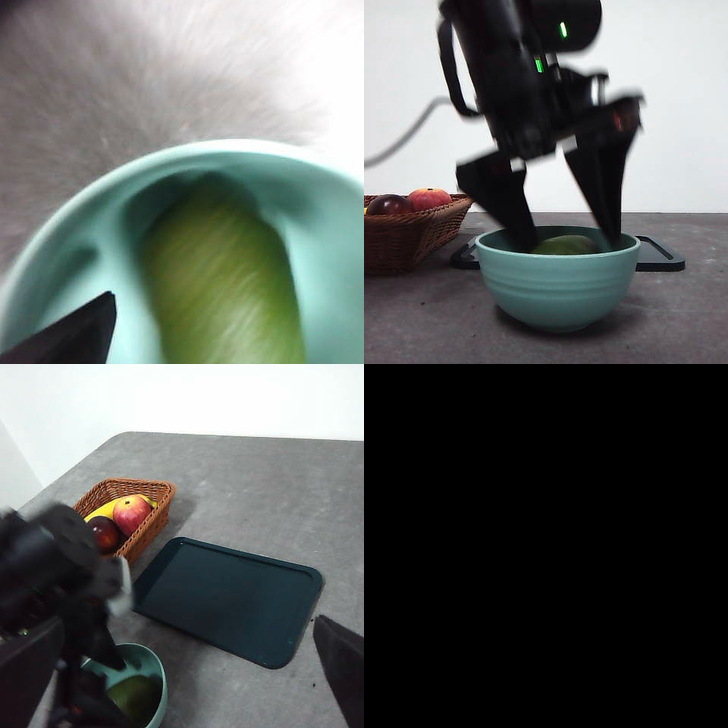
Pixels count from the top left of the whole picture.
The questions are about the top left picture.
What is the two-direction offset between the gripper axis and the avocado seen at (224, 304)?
left: 7 millimetres and down: 0 millimetres
